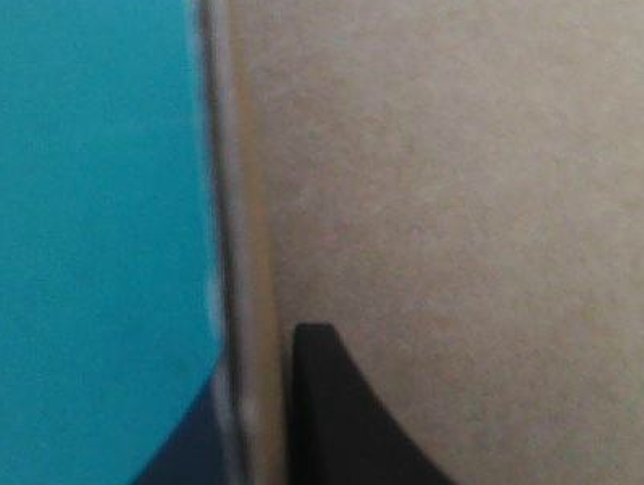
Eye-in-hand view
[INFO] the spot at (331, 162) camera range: 0.209 m
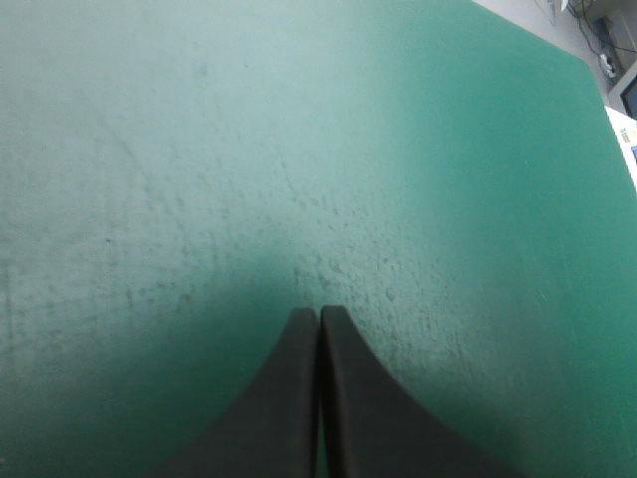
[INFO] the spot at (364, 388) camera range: 0.081 m
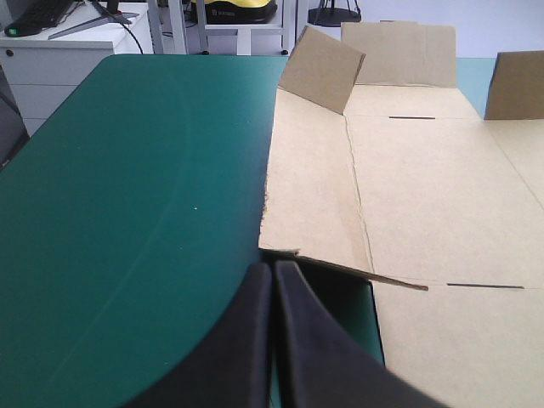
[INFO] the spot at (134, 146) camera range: 0.497 m
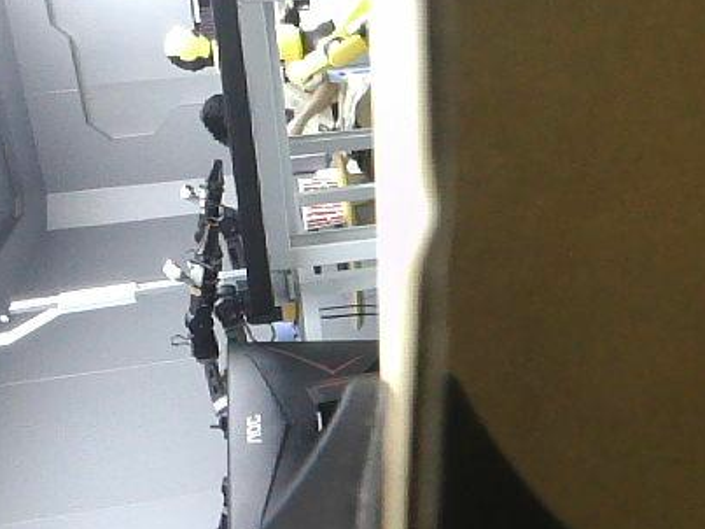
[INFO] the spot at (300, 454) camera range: 1.564 m
